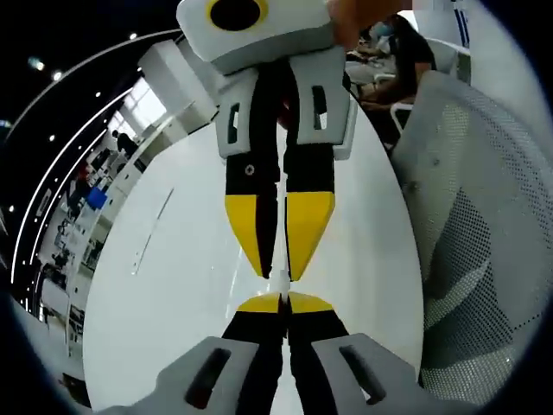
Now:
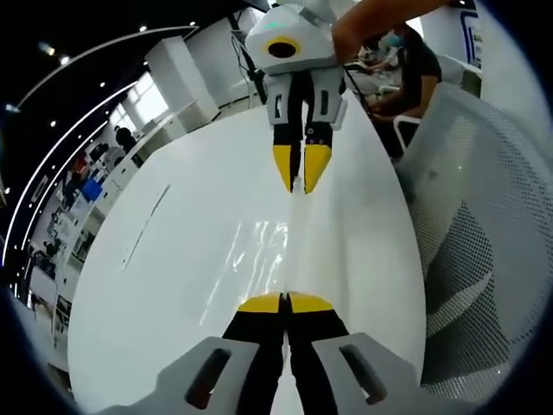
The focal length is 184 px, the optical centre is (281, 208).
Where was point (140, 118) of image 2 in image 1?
[139, 123]
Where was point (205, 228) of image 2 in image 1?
[210, 228]
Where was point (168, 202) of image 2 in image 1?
[174, 205]
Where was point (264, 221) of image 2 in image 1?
hidden
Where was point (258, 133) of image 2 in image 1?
hidden
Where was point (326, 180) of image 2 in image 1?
hidden
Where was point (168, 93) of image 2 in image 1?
[164, 96]
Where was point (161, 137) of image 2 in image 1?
[161, 140]
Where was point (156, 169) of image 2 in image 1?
[159, 174]
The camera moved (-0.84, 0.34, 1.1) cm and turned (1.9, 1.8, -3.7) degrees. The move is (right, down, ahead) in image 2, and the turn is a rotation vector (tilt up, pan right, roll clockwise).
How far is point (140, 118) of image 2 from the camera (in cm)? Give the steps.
Match in image 1: (139, 123)
Lens distortion: too large to triangulate
Depth by eye ~ 354.3 cm
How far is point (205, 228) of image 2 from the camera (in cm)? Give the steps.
Match in image 1: (210, 228)
Lens distortion: too large to triangulate
Depth by eye ~ 31.2 cm
